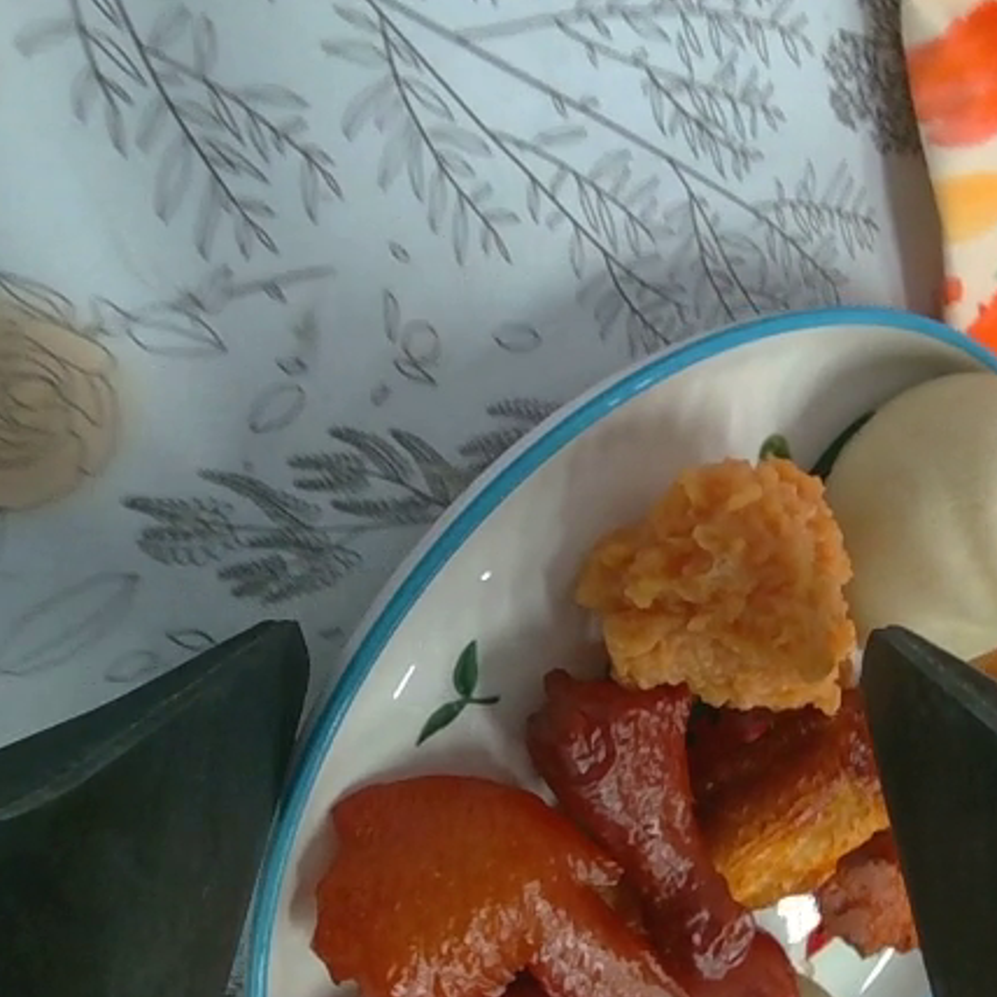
[request] Gripper's trailing side when heading for the pale round ball near (956,508), camera view: right or left?
[reply] Left
[request] Which side of the pale round ball near (956,508) would you tap to send it toward the middle of the picture, left or right?
[reply] Right
